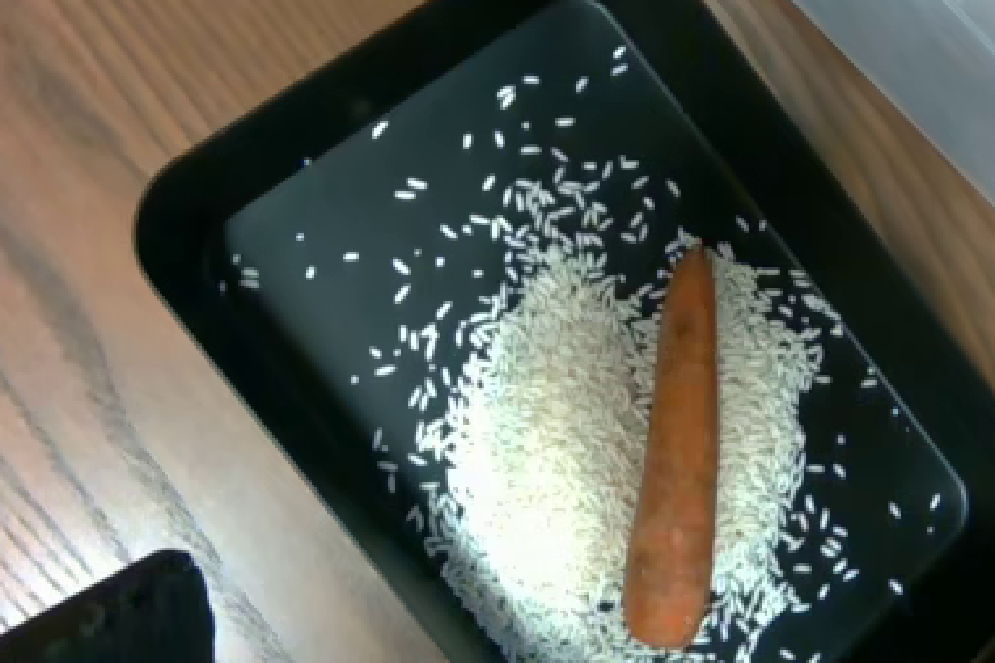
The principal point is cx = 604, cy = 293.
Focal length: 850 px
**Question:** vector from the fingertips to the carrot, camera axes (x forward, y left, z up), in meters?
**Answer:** (0.168, -0.021, -0.043)

